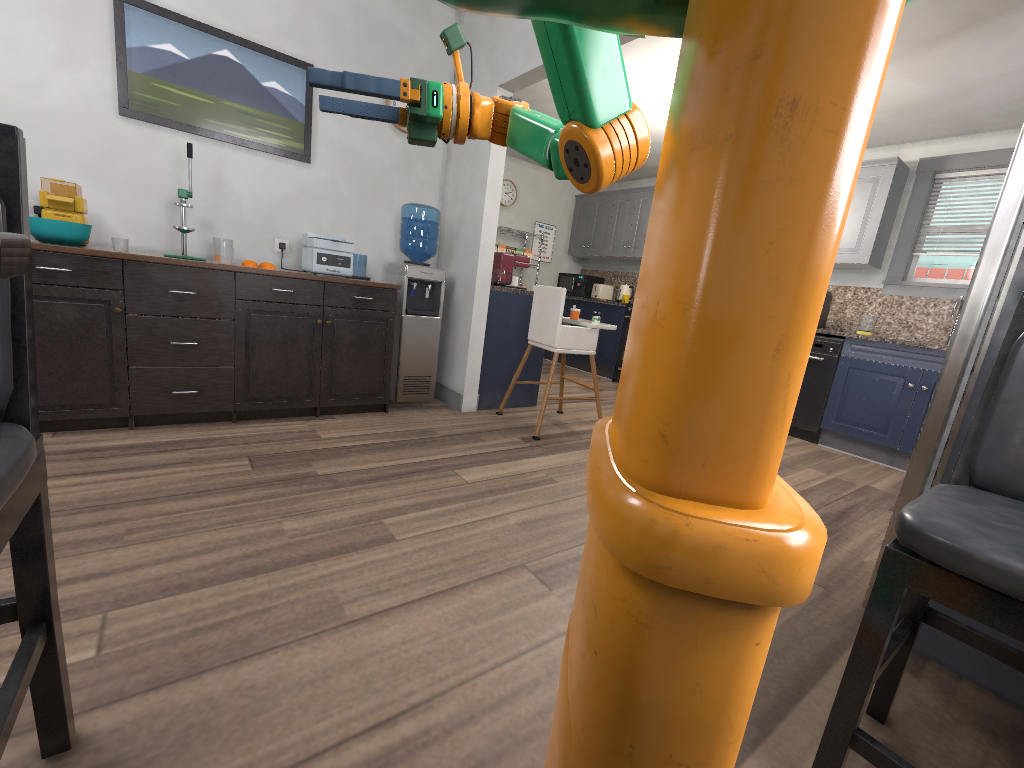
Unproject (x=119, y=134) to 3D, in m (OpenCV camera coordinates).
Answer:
(-1.996, -1.269, 2.272)

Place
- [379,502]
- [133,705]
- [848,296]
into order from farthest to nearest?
1. [848,296]
2. [379,502]
3. [133,705]

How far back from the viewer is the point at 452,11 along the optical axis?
307.0 cm

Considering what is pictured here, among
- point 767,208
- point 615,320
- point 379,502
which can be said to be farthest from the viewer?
point 615,320

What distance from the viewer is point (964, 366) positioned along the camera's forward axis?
1261mm

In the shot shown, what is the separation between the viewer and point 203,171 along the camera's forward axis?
2501mm

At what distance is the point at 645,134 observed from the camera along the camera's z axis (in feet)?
1.43

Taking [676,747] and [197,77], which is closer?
[676,747]

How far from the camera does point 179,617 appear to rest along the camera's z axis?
1.12m

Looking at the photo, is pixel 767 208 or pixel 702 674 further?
pixel 702 674

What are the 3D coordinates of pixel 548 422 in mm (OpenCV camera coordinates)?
(265, 279, 3238)

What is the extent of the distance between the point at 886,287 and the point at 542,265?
3.59 meters

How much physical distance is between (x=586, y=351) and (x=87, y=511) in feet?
8.18

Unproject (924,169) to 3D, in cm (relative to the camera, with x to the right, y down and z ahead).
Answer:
(316.8, -164.7, 343.1)

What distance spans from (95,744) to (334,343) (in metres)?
2.04

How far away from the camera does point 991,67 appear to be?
8.028 feet

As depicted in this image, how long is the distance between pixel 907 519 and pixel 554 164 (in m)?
0.80

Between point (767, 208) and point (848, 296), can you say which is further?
point (848, 296)

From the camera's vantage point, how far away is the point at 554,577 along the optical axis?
147.7cm

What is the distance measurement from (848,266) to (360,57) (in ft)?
13.25

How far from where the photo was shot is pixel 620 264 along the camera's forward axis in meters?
5.81

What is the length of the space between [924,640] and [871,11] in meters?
1.86

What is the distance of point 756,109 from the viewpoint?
14.9cm
